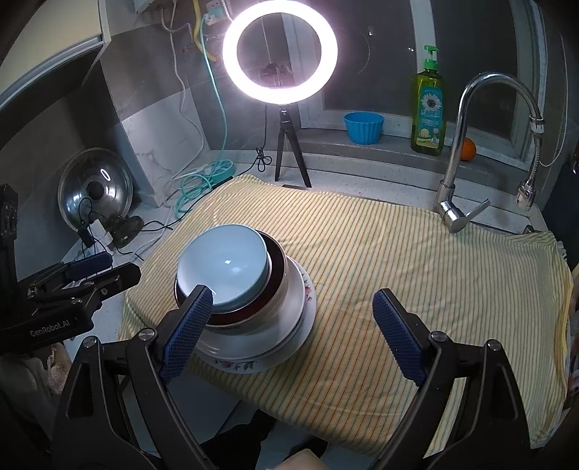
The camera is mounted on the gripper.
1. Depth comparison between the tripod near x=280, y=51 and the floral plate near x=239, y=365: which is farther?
the tripod
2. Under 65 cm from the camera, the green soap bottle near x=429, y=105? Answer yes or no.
yes
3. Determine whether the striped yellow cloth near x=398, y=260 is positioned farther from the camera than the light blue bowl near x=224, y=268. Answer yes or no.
yes
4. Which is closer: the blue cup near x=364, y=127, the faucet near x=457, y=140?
the faucet
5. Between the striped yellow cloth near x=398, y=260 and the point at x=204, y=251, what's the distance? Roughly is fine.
30 cm
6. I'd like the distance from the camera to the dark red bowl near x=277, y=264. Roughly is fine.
24 cm
